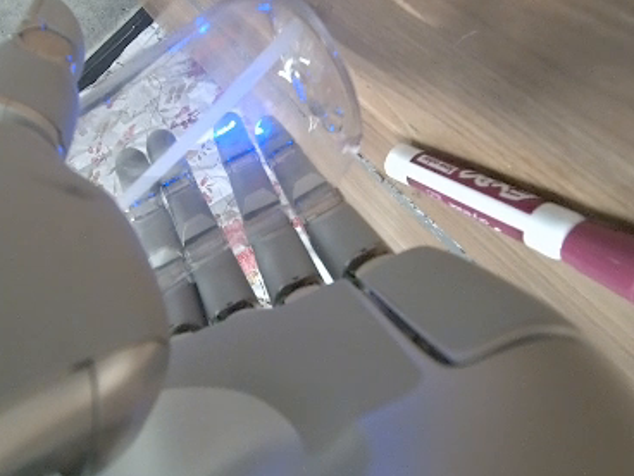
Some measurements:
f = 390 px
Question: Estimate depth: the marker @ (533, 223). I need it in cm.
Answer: Estimated at 16.2 cm.

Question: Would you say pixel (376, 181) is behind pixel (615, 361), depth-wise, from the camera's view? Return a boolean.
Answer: true

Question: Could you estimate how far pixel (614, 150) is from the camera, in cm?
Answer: That's 13.1 cm.

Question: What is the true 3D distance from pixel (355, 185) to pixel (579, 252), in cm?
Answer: About 22.7 cm apart.

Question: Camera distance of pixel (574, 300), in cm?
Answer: The camera is 21.1 cm from pixel (574, 300).

